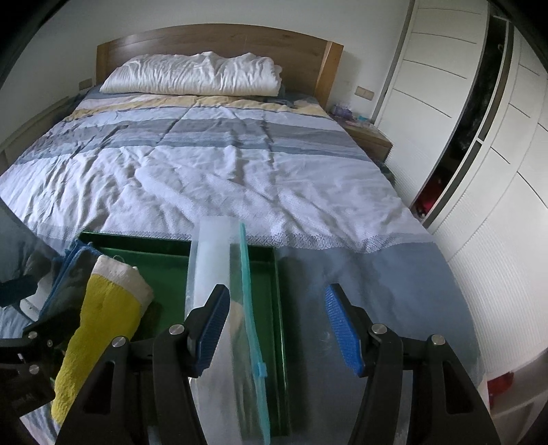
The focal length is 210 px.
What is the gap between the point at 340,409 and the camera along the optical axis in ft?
0.547

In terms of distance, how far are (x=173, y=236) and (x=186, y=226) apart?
0.088ft

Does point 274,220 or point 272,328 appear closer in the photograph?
point 272,328

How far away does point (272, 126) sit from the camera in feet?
2.243

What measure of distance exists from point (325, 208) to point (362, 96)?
5.258ft

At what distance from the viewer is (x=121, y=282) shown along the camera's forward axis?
6.55 inches

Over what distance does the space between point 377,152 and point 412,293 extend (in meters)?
1.361

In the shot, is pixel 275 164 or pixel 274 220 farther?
pixel 275 164

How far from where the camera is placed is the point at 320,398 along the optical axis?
0.574 ft

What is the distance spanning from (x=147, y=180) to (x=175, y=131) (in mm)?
300

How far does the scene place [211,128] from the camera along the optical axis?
0.600 meters

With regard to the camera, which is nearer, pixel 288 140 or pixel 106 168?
pixel 106 168

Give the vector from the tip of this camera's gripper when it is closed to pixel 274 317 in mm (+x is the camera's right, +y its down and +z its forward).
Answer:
(-5, 57, 101)

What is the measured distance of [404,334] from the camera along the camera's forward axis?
0.791 feet

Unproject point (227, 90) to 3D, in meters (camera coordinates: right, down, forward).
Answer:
(-0.246, -0.711, 0.869)

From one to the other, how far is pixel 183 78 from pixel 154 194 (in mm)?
883

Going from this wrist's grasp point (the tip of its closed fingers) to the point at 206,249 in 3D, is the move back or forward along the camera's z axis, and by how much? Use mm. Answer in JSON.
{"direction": "forward", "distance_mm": 103}

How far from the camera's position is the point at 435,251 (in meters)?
0.369

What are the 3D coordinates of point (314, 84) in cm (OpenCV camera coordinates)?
(27.0, -108.0, 125.1)

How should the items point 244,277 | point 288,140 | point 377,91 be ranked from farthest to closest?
point 377,91, point 288,140, point 244,277

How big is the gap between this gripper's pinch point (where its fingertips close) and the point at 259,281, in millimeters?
143

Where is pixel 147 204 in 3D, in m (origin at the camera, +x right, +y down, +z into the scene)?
(-0.224, -0.052, 0.319)

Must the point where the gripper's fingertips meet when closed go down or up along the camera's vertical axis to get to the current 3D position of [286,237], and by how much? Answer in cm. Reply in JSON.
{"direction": "up", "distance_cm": 3.3}

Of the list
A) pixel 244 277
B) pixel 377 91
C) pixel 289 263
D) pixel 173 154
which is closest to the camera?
pixel 244 277

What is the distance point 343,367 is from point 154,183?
43.1 centimetres

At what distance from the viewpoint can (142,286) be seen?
18.8cm

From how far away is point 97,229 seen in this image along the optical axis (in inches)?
10.39
